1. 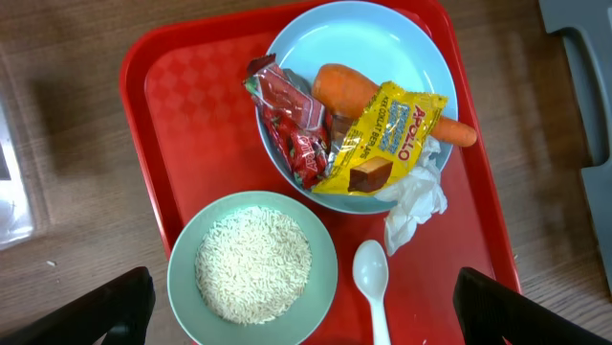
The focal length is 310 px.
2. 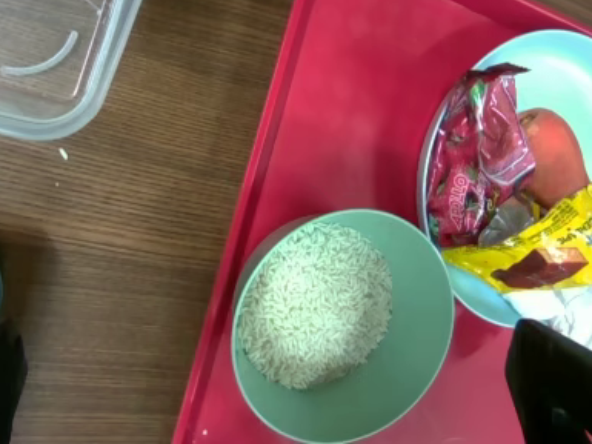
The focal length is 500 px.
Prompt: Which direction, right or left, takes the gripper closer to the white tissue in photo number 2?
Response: right

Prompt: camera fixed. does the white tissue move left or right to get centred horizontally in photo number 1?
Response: left

